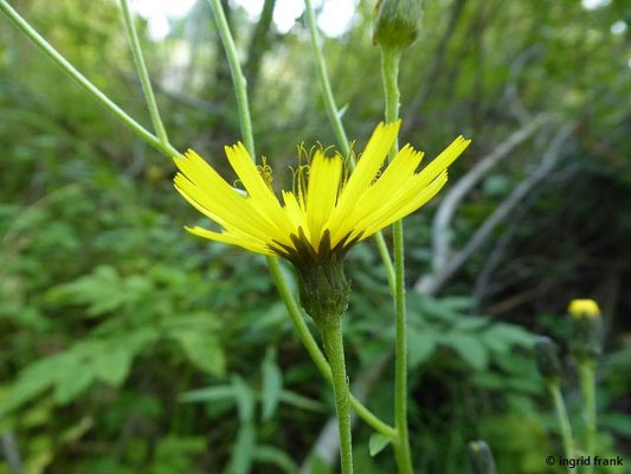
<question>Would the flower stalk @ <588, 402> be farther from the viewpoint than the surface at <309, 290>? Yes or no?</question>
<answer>Yes</answer>
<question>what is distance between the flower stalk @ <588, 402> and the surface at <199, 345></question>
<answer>9.9 cm</answer>
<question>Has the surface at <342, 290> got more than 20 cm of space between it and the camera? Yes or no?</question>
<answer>No</answer>
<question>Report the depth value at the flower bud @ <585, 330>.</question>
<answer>14.4 cm</answer>
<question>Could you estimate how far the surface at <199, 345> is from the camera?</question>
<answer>18.8 cm</answer>
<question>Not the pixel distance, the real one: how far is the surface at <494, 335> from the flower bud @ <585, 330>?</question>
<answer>3.6 cm</answer>
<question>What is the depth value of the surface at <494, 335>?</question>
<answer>17.7 cm</answer>
